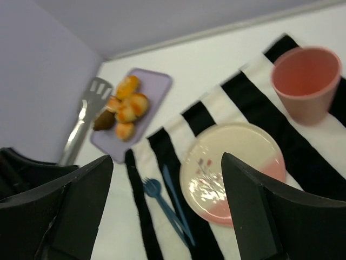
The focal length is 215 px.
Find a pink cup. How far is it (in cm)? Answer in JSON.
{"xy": [306, 82], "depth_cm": 35.4}
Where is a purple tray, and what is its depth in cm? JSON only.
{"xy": [158, 82], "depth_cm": 66.9}
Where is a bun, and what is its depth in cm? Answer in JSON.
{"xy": [138, 102], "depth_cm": 60.5}
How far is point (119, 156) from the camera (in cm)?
63.0
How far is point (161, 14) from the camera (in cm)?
64.4
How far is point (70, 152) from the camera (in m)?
0.786
